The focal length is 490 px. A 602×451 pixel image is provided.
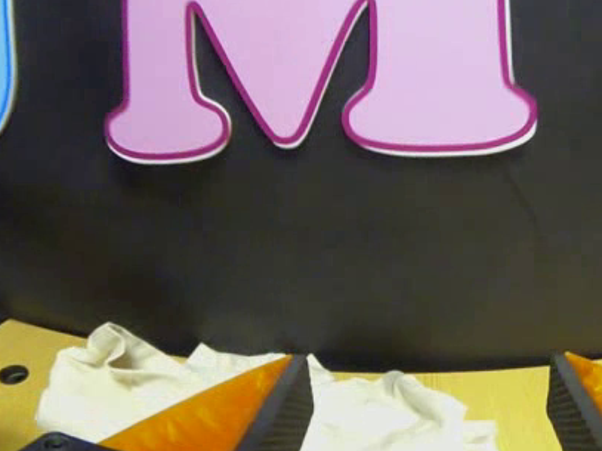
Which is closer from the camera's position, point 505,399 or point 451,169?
point 451,169

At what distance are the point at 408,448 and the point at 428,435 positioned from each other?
0.028 m

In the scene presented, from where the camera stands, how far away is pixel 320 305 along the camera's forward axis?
0.466 meters

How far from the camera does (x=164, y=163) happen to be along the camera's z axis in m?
0.390

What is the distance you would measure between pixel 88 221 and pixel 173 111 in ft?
0.611

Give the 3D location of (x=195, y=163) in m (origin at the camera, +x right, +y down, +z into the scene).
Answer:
(-0.089, -0.055, 0.386)

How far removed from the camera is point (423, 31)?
0.977ft

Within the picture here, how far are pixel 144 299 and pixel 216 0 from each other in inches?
14.26

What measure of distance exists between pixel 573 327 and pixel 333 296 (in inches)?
10.05

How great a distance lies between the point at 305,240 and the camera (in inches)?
16.34

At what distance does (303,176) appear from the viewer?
37.6cm

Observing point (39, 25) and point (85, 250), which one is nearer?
point (39, 25)

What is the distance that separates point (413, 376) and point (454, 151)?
0.303 metres

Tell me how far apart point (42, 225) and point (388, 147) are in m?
0.397

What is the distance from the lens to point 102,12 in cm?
34.4

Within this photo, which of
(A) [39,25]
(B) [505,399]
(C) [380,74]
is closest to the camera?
(C) [380,74]

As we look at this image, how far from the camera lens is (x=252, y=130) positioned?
36.0 cm

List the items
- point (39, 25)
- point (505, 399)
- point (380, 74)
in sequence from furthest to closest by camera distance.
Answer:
point (505, 399) → point (39, 25) → point (380, 74)

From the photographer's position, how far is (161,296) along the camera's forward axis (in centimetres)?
50.4

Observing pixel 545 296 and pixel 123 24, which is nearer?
pixel 123 24

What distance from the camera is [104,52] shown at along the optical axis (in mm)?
360

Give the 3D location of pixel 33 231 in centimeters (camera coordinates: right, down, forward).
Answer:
(-31.9, 2.0, 49.5)

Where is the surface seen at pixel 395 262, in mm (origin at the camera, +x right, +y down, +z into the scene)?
(83, 38, 414)
